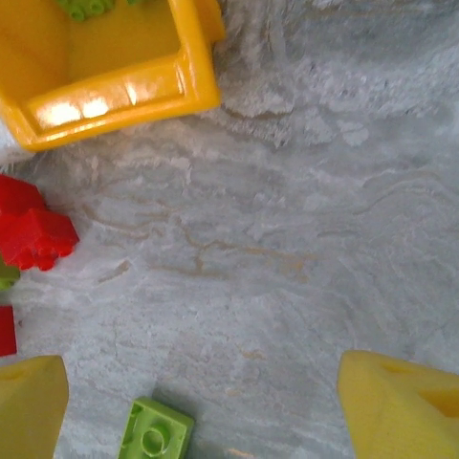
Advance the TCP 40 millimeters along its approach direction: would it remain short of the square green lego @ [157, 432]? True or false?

true

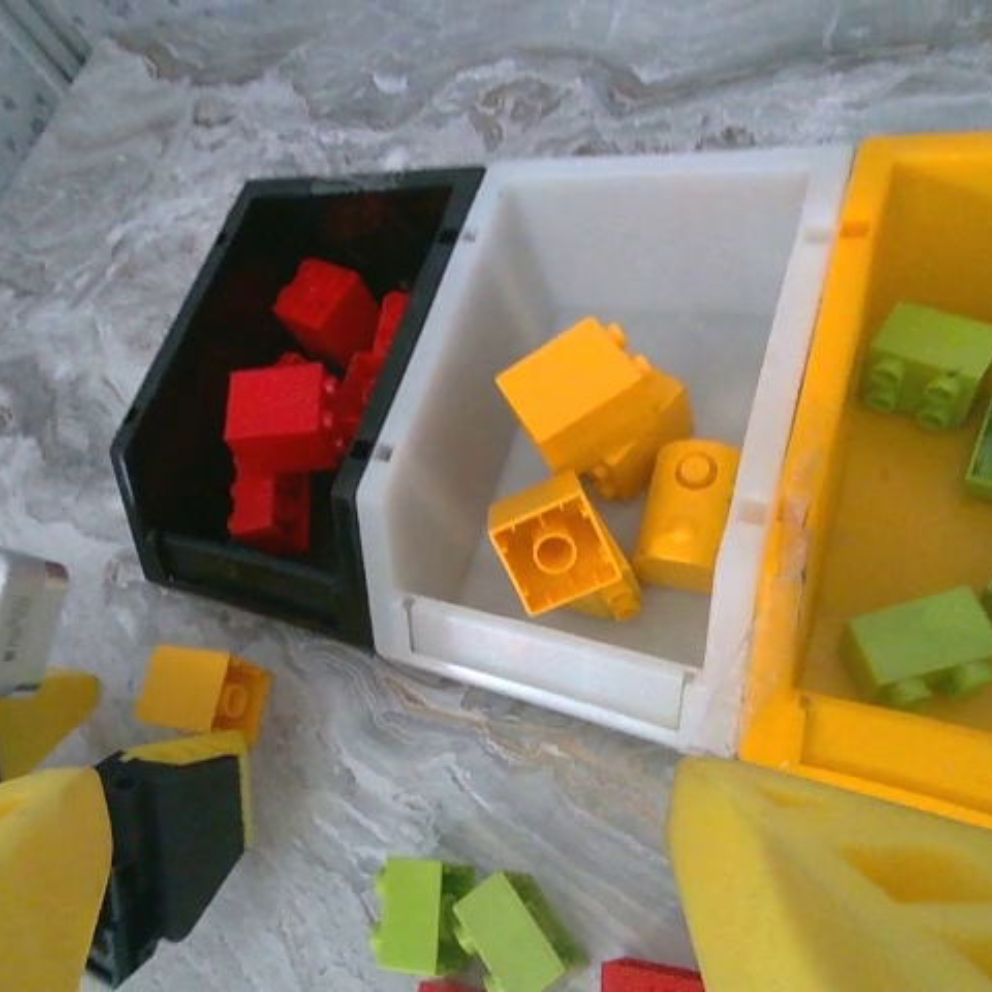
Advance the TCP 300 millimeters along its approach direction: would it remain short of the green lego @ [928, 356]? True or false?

false

